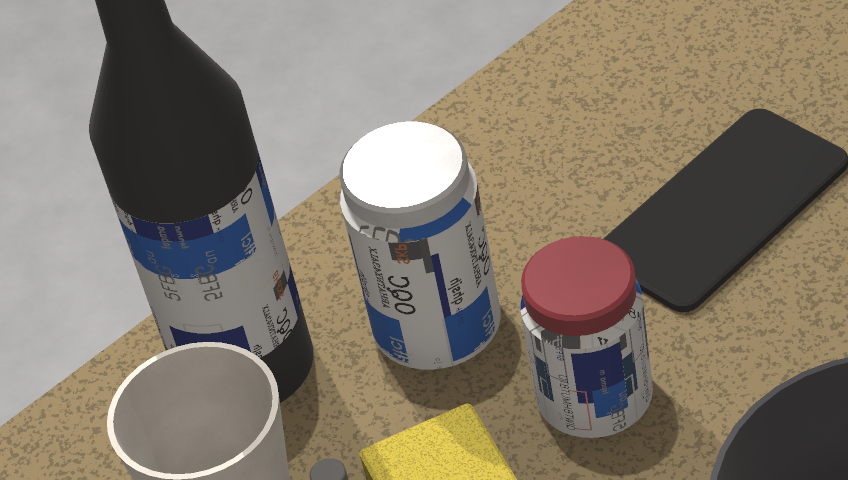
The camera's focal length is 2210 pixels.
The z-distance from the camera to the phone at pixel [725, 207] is 121.4 centimeters.
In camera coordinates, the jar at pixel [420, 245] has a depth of 110.0 centimeters.
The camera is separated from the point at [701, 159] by 124.2 centimeters.
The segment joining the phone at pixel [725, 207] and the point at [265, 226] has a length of 26.9 centimeters.
